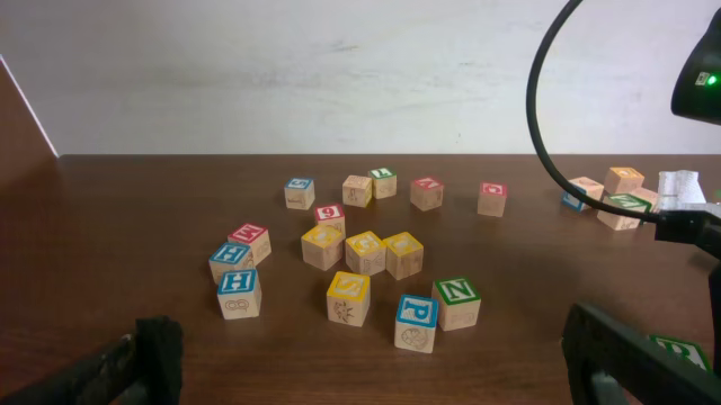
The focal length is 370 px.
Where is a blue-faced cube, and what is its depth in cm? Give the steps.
Position in the image: (239, 287)
Opposite edges: (237, 271), (241, 317)
Span in the image = sqrt((241 - 237)^2 + (317 - 271)^2) = 46 px
Real span: about 3.9 cm
Distance = focal length * real span / span in the image = 370 * 3.9 / 46 = 31.4 cm
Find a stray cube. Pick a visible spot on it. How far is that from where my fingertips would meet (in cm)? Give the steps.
Where the fingertips would meet: pixel (357, 332), depth: about 9.5 cm
Stray cube: pixel (349, 290), depth: about 30.2 cm
Ahead = object depth - fingertip depth = 30.2 - 9.5 = 20.7 cm
Right of the fingertips: about -0.9 cm
Down from the fingertips: about 3.9 cm
Distance = sqrt(ahead^2 + right^2 + down^2) = sqrt(20.7^2 + (-0.9)^2 + 3.9^2) = 21.1 cm
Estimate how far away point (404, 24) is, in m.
0.52
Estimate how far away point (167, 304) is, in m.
0.33
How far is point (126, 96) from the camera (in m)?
0.60
